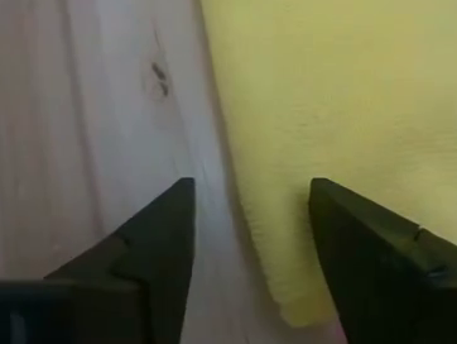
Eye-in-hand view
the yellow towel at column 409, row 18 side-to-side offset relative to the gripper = 5.4 cm right.
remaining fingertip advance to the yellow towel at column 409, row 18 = 4.3 cm.
